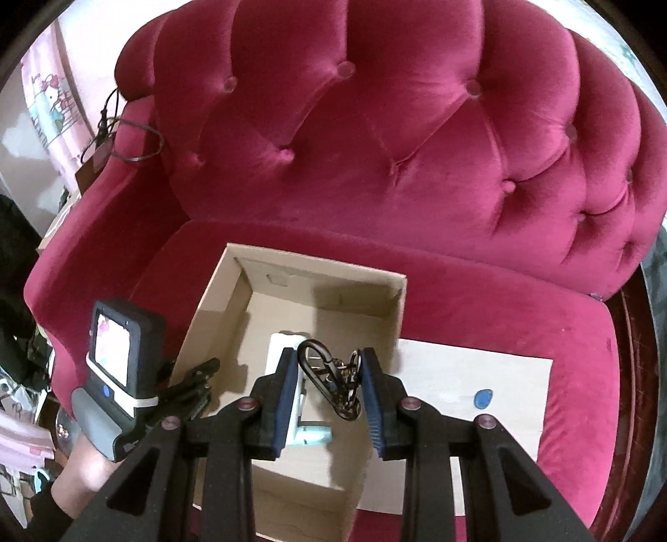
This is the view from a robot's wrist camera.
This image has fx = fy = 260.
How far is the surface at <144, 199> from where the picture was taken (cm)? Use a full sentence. From where the picture was taken, the surface at <144, 199> is about 39.7cm away.
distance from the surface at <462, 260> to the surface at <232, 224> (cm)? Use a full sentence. The direct distance between the surface at <462, 260> and the surface at <232, 224> works out to 44.6cm.
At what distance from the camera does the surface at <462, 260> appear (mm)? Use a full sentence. The z-distance from the camera to the surface at <462, 260> is 406mm.
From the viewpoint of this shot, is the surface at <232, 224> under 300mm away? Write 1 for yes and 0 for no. 0
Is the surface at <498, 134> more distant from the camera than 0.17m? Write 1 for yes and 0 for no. 1
